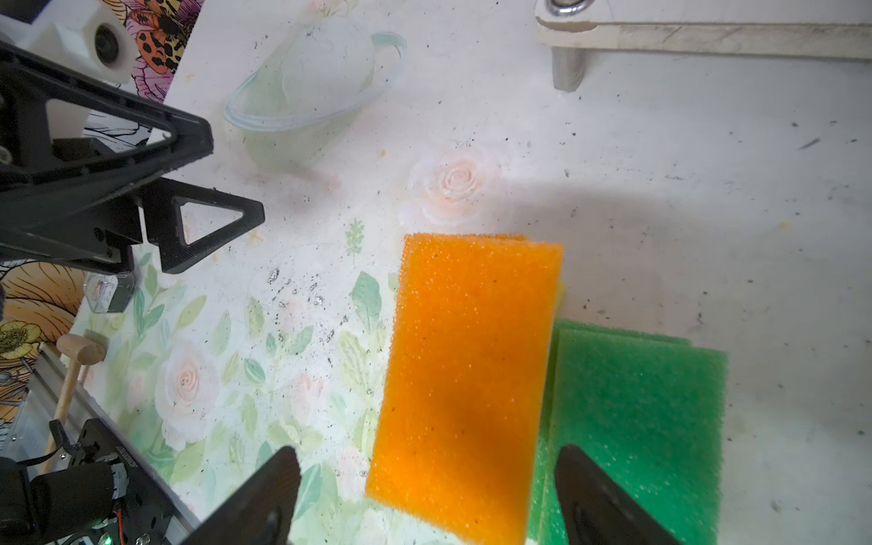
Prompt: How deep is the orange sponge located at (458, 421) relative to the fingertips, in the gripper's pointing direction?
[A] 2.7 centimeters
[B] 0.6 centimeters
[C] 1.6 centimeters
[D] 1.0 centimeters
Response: A

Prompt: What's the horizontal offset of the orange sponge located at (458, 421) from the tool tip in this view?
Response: Right: 1.2 centimeters

